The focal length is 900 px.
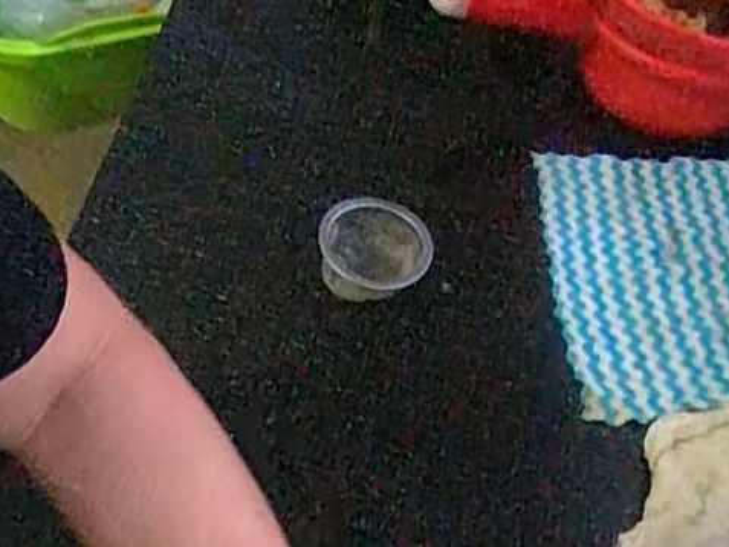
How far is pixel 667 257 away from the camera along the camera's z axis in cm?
63.9

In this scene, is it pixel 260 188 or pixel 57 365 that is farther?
pixel 260 188

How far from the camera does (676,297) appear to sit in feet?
2.041

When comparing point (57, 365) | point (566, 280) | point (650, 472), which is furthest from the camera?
point (566, 280)

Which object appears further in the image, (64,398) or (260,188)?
(260,188)

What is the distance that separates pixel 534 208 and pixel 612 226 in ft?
0.187

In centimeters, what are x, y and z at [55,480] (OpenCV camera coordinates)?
(-11.1, 7.5, 32.5)

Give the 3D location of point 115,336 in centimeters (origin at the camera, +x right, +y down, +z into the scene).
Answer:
(-9.0, 2.3, 32.6)

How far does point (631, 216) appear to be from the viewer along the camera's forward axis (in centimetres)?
65.8

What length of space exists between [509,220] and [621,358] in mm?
131

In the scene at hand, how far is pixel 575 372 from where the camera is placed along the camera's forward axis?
0.583 metres

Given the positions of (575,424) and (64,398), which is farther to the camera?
(575,424)

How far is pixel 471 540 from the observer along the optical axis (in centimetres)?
52.2

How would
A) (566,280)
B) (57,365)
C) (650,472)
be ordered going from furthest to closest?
(566,280), (650,472), (57,365)

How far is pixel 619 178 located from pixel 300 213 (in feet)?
0.840

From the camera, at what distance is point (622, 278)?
627 millimetres

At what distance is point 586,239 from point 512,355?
11.7 centimetres

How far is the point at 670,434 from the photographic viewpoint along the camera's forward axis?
544 millimetres

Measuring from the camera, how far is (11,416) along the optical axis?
12.73 inches

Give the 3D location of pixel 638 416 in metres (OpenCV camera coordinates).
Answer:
(0.171, 0.089, 0.563)

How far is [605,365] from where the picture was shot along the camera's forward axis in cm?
58.5

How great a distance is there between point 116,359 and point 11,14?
1.834 feet

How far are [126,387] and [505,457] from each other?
0.288 m
